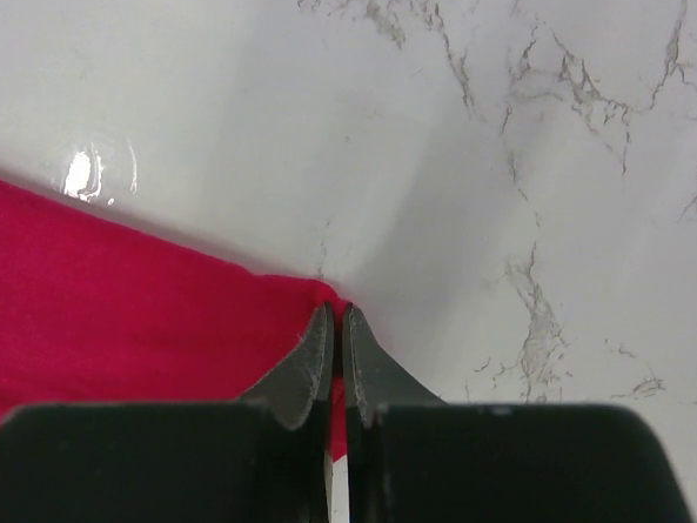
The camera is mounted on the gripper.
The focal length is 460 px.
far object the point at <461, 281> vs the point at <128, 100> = The point at <461, 281>
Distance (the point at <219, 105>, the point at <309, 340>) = 7.6 centimeters
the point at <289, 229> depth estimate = 14.8 centimeters
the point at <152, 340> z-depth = 14.7 centimeters
